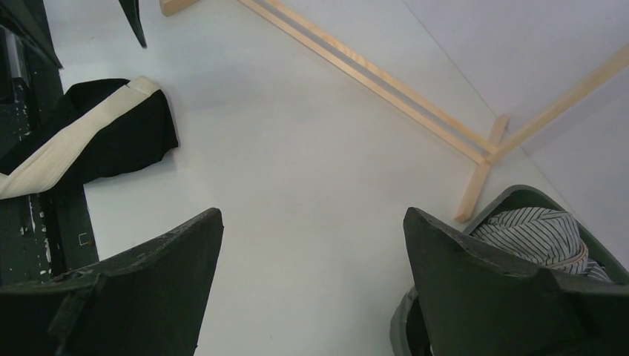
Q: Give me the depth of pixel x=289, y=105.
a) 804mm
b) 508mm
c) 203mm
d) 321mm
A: b)
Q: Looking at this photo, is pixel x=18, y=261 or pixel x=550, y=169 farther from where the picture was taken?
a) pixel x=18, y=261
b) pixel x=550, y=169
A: b)
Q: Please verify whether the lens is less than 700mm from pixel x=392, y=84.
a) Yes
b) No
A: a)
